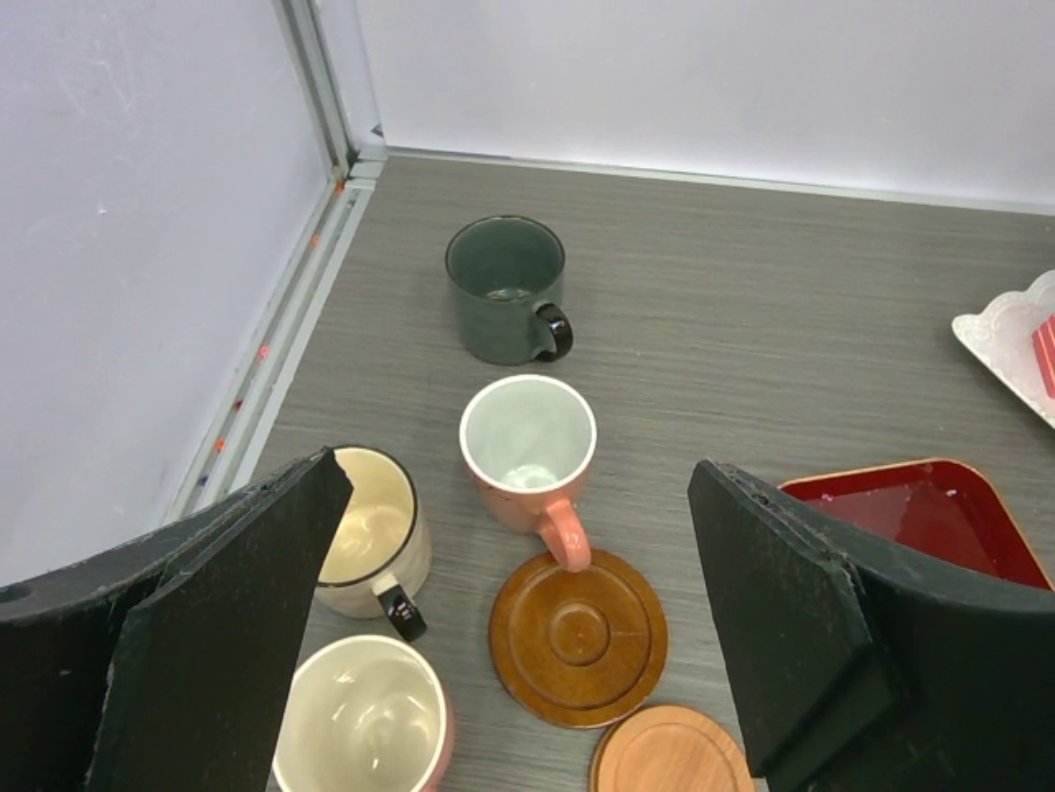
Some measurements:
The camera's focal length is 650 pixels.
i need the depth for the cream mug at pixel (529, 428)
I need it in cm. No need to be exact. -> Somewhere near 44 centimetres.
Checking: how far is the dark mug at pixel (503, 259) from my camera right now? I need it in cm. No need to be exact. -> 53 centimetres, roughly.
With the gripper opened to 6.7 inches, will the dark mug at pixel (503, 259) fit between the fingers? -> Yes.
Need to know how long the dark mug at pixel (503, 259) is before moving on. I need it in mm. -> Around 116 millimetres, longest side.
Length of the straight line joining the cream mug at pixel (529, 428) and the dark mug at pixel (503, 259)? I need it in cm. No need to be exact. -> Straight line: 16 centimetres.
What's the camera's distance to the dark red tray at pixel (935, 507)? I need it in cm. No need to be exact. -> Looks like 46 centimetres.
